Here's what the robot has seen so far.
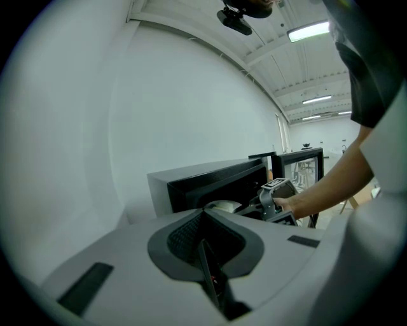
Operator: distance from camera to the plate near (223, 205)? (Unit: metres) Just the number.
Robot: 0.31
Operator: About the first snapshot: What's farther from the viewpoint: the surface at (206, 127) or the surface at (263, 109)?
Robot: surface at (263, 109)
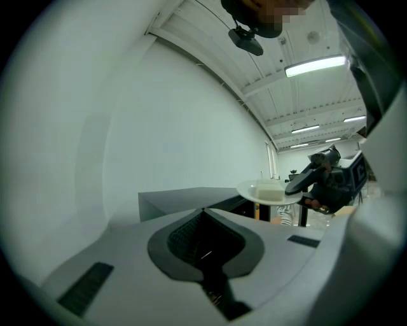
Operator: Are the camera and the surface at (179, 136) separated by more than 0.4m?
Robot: yes
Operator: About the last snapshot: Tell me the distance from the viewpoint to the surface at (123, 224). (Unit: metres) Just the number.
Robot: 0.38
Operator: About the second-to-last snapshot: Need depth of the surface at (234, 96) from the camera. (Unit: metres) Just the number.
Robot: 1.20
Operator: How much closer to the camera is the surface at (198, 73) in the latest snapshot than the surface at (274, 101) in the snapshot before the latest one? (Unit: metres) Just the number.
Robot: 1.55
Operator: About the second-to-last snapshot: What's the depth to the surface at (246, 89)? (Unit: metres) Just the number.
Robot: 1.49
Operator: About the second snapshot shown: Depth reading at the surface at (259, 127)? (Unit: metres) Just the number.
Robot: 2.80
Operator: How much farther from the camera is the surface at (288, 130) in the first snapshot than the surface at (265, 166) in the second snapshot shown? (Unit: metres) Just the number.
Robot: 1.22
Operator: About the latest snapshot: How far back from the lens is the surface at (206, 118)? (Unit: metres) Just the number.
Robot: 1.04
